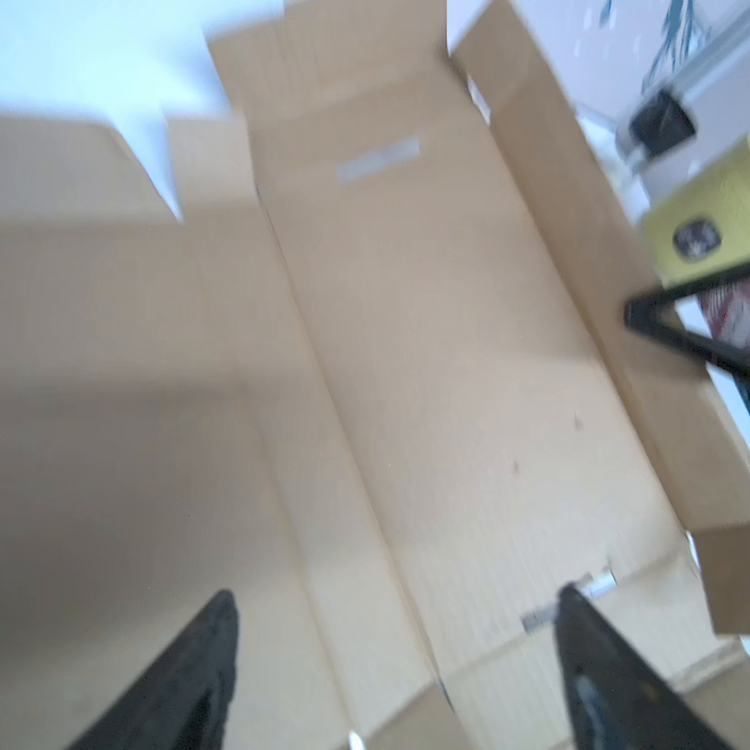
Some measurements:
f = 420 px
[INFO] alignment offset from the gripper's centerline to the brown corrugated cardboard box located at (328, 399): left by 3.7 cm; down by 4.3 cm
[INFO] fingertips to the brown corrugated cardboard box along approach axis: 15.8 cm
